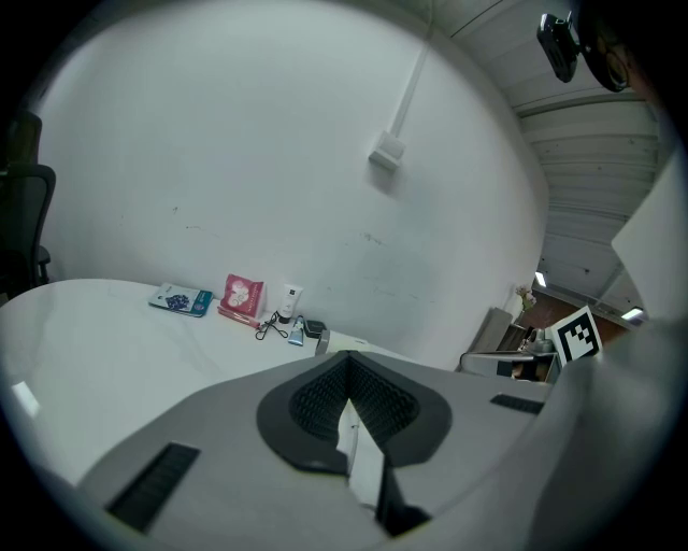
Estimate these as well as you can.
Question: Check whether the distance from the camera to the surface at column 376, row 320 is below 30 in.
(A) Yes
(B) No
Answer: A

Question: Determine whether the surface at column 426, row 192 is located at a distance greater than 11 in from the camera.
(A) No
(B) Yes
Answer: B

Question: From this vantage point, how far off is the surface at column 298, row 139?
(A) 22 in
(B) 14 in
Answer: B

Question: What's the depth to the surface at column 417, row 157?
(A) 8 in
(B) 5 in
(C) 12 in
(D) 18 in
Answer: D

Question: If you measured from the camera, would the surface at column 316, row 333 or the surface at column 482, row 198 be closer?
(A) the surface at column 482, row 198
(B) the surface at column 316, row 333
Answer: B

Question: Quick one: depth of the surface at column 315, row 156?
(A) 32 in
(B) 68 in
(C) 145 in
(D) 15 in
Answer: D

